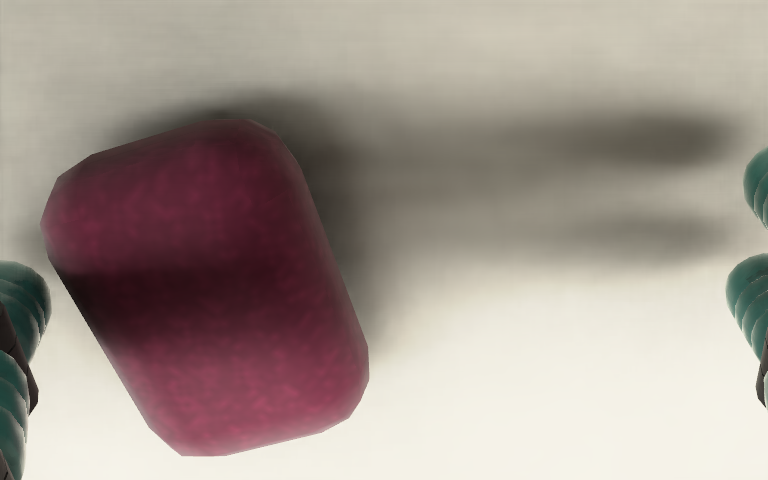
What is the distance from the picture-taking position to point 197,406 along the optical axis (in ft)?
0.421

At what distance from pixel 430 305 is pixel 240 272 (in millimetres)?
53

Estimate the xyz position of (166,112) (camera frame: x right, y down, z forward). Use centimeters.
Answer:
(-4.4, -2.6, 13.3)

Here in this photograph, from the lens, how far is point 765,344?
0.112 meters

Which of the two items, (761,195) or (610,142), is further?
(610,142)

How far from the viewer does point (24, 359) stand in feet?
0.370

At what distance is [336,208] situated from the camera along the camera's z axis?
0.469 feet

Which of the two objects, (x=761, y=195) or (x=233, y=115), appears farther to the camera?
(x=233, y=115)

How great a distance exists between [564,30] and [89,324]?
10.7 centimetres

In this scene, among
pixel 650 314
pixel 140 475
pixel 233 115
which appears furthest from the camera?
pixel 140 475

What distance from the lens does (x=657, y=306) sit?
0.509ft

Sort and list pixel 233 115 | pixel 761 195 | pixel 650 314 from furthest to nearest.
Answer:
pixel 650 314, pixel 233 115, pixel 761 195

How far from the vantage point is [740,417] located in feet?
0.559

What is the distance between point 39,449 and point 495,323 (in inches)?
4.79

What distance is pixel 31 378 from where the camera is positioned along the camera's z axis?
0.374 ft

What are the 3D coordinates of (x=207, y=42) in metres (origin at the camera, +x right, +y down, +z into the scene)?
(-0.034, -0.038, 0.127)

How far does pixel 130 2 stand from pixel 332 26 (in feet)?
0.124

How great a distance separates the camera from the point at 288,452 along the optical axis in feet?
0.569

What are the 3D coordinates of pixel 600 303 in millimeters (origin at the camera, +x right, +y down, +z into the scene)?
(50, 15, 154)

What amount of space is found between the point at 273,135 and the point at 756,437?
0.147 meters

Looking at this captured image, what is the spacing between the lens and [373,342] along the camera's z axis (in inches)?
6.24

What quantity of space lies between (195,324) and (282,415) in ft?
0.084

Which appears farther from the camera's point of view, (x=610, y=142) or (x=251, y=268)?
(x=610, y=142)
